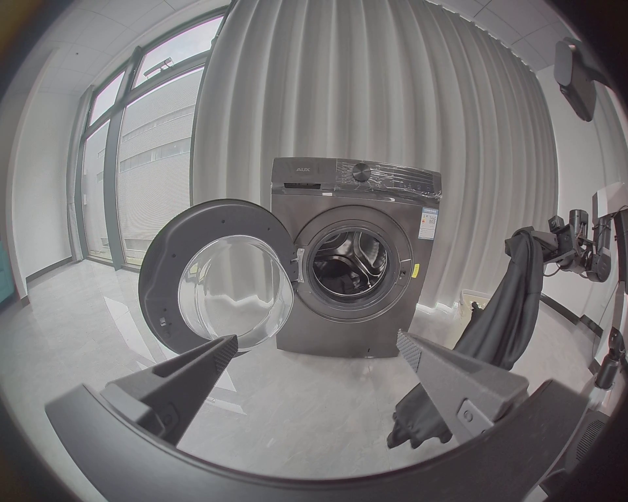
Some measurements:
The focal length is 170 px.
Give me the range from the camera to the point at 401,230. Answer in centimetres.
The distance between the lens and the point at 401,230 is 54.3 centimetres.

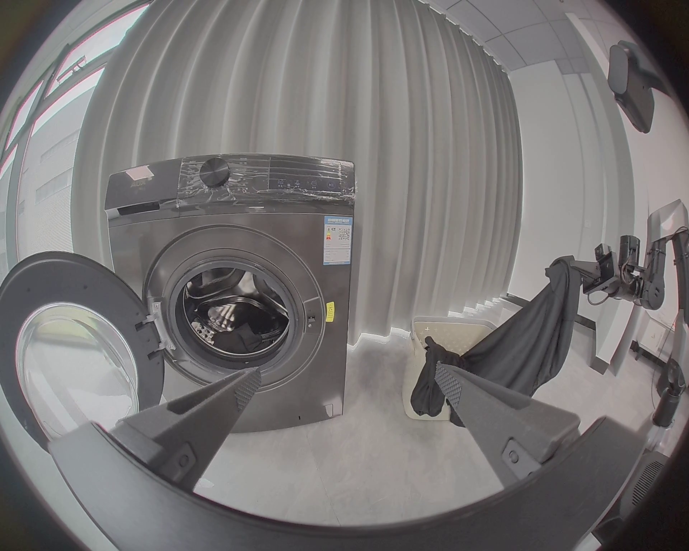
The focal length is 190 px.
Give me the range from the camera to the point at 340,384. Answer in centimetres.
The distance between the lens and the point at 340,384 is 55.0 centimetres.

